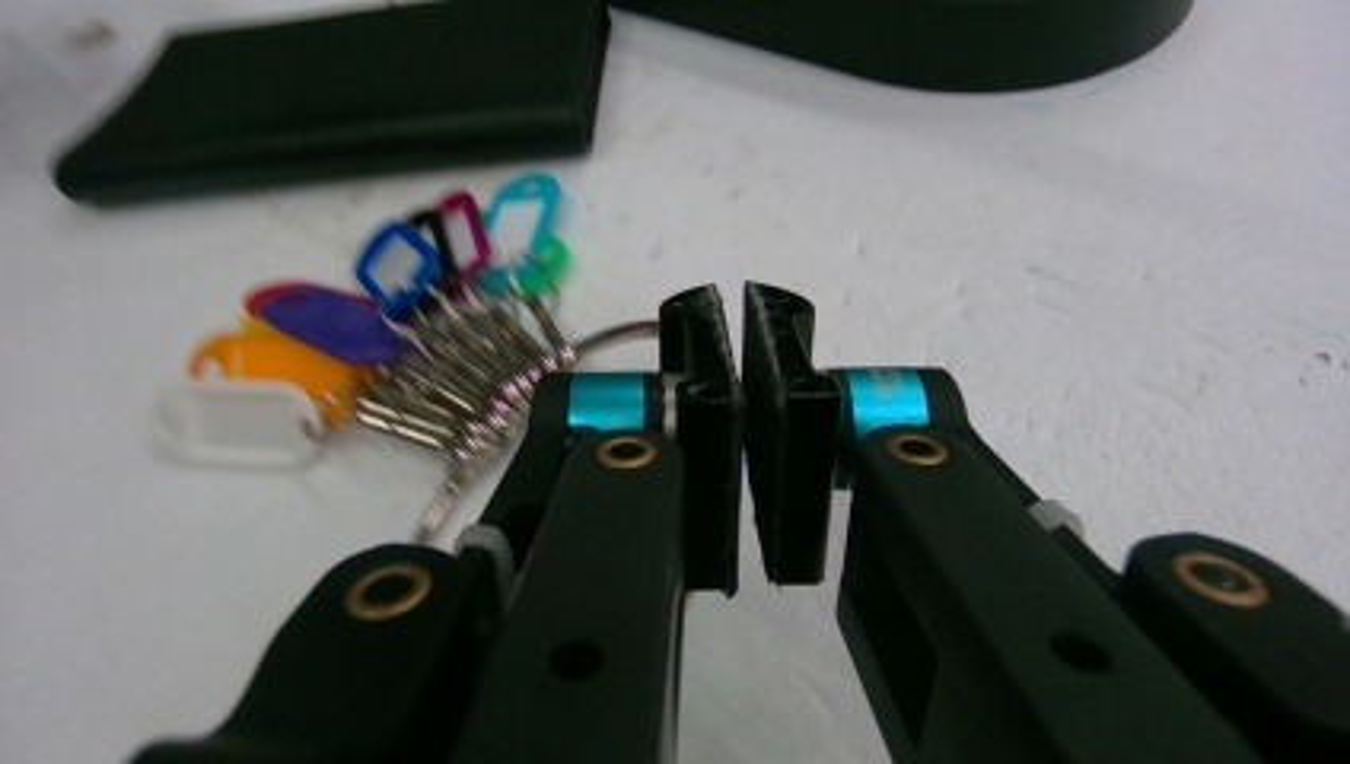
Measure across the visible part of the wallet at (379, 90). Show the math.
Real size ≈ 18.4 cm
Opposite edges: (103, 120), (600, 67)
Size in the image = √((600 - 103)² + (120 - 67)²) = 500 px
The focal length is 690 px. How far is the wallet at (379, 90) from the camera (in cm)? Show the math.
Distance = focal length × real size / size in the image = 690 × 18.4 / 500 = 25.4 cm
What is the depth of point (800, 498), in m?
0.088
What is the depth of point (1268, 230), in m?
0.171
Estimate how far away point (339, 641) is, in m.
0.053
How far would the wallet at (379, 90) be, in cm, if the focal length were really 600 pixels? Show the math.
Distance = focal length × real size / size in the image = 600 × 18.4 / 500 = 22.1 cm
